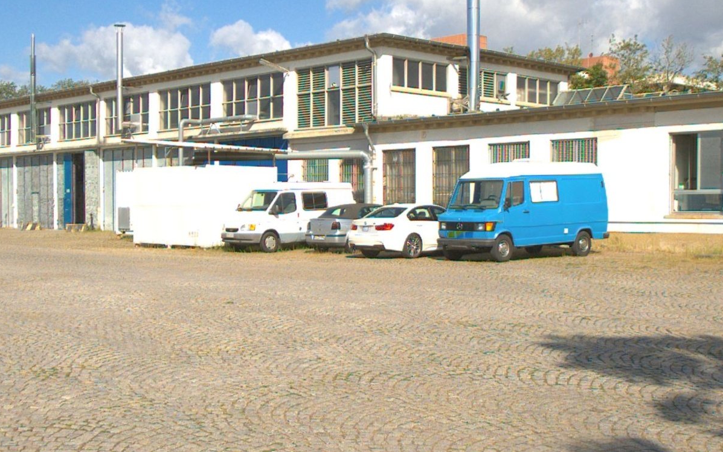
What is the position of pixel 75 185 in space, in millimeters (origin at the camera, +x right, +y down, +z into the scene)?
(-15743, -2105, 52901)

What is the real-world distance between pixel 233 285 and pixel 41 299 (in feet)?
11.9

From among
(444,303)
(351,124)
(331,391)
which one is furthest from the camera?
(351,124)

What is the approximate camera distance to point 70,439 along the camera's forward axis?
6.40 meters

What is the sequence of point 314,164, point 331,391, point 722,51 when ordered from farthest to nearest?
1. point 722,51
2. point 314,164
3. point 331,391

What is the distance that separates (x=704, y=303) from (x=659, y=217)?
1337 cm

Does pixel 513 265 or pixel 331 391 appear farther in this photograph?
pixel 513 265

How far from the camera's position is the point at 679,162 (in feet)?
94.9

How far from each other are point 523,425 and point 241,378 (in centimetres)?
271

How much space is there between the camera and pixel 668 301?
51.3 feet

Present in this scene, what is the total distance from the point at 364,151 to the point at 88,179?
19374 mm

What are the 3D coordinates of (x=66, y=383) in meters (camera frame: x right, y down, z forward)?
(-2.52, 1.28, 8.20)

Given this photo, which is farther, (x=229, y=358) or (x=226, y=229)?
(x=226, y=229)

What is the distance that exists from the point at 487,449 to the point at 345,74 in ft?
105

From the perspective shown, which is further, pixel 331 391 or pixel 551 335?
pixel 551 335

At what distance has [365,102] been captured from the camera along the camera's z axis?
3737 cm

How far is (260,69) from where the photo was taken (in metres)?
41.4

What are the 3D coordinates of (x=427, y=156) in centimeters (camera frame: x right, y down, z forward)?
(234, -232, 3450)

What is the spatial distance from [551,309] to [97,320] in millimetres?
6521

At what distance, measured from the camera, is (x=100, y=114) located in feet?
166

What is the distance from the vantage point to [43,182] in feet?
182

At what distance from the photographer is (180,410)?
7460mm

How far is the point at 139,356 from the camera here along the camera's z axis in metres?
9.65
